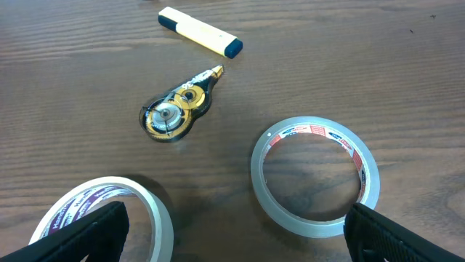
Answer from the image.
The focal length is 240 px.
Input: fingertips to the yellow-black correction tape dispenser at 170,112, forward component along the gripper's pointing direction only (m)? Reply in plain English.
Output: I'd say 0.130 m.
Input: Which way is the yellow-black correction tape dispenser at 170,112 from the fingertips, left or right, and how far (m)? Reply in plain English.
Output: Maybe 0.057 m left.
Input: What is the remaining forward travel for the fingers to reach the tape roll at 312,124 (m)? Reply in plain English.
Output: I'd say 0.111 m.
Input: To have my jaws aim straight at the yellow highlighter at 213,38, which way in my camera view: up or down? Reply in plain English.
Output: Needs to go up.
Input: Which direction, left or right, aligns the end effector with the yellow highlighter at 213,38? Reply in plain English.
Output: From what I can see, left.
